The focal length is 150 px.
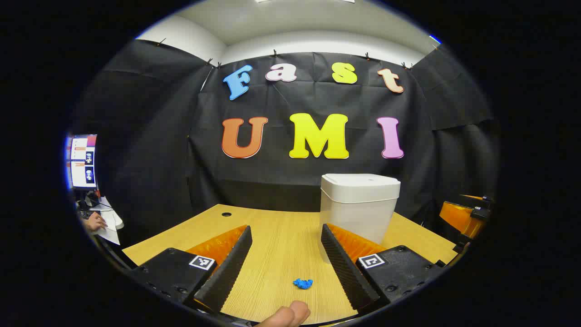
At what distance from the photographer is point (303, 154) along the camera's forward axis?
80.2 cm

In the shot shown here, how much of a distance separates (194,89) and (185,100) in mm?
128

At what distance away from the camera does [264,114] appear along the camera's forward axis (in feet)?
2.657

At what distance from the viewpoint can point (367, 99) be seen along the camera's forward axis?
2.602 feet

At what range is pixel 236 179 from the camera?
2.605 feet

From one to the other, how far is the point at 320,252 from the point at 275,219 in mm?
321

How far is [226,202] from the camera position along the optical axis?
31.32 inches

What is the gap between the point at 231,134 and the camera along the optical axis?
2.639 feet

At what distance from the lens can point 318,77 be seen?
814 mm

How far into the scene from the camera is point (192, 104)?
736 millimetres

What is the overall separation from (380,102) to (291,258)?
1122mm

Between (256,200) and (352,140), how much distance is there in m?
0.690

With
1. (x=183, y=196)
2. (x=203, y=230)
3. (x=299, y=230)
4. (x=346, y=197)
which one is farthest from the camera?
(x=183, y=196)

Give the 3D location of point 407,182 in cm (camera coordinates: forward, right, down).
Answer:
(67.7, 73.5, 10.3)

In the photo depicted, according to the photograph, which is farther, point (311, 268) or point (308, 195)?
point (308, 195)

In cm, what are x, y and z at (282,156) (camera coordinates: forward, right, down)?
(80.2, -3.6, -6.9)

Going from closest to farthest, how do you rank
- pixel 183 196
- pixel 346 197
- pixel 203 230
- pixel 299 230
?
pixel 346 197 → pixel 203 230 → pixel 299 230 → pixel 183 196

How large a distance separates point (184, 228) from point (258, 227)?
1.054ft

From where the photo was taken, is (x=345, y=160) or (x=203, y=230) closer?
(x=203, y=230)

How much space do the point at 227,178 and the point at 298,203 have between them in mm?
445

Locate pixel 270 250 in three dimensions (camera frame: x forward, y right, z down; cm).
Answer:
(39.9, -6.0, 30.7)

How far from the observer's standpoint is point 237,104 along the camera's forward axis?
2.662 ft

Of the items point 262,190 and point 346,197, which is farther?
point 262,190
